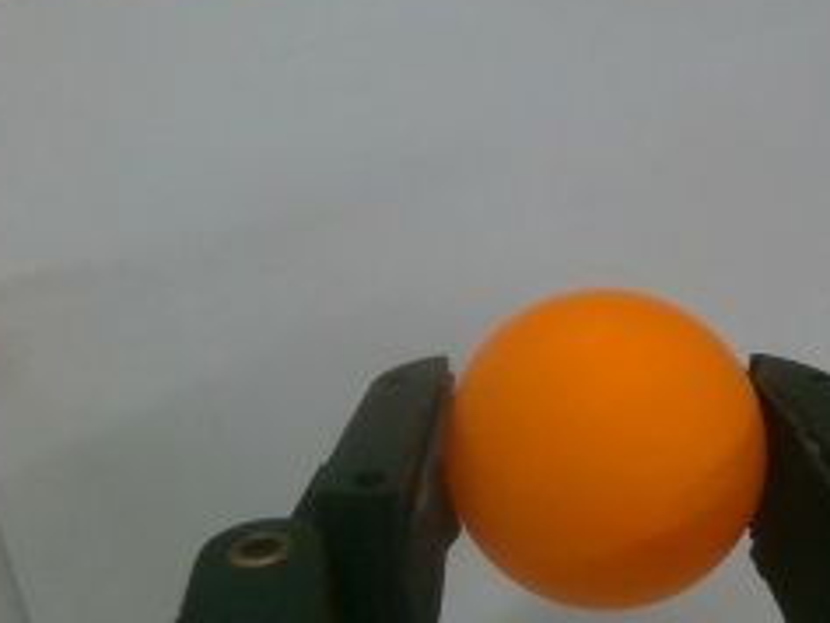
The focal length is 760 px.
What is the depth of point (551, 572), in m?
0.082
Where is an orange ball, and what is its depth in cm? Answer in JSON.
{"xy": [604, 446], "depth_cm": 7.9}
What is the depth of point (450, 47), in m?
0.289
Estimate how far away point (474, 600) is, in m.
0.181
